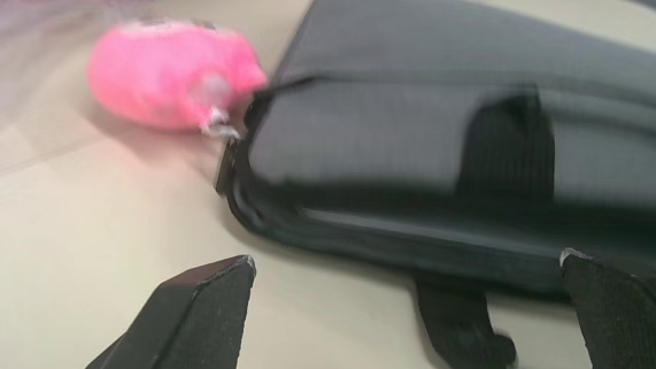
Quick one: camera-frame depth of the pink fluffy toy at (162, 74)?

roughly 0.232m

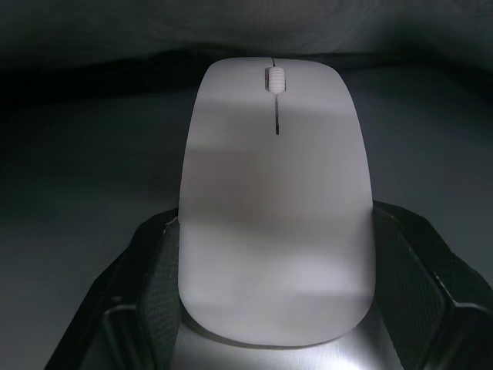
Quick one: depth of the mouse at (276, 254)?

roughly 0.080m

